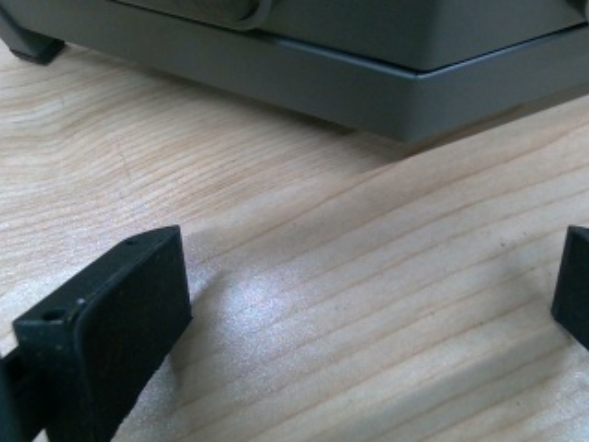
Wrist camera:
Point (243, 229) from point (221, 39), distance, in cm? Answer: The estimated distance from point (221, 39) to point (243, 229) is 6.3 centimeters.
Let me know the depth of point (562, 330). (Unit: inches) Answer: Point (562, 330) is at a depth of 4.7 inches.
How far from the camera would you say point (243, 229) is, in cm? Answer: From the lens, point (243, 229) is about 14.5 centimeters away.
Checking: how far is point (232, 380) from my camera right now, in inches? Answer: The depth of point (232, 380) is 4.8 inches.
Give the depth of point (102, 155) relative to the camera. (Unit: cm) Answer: Point (102, 155) has a depth from the camera of 16.5 centimeters.
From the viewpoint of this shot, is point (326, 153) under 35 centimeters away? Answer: yes
